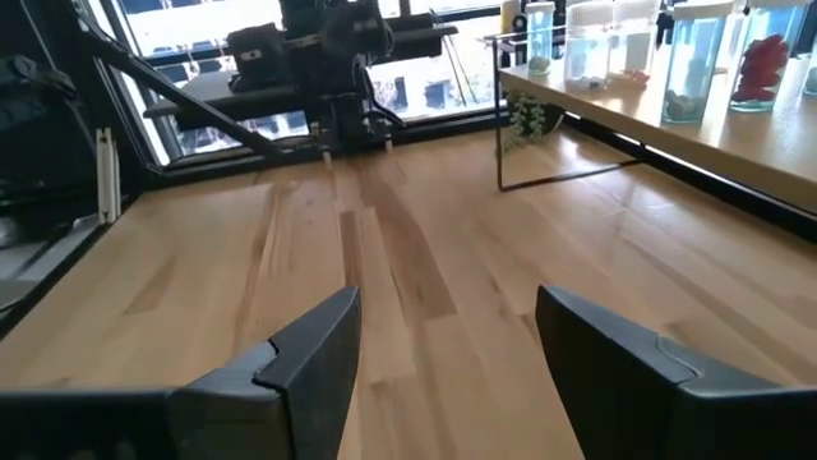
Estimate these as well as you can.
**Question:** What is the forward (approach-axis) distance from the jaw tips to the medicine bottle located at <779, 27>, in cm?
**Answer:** 15.2 cm

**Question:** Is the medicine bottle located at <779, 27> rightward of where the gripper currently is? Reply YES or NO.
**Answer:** YES

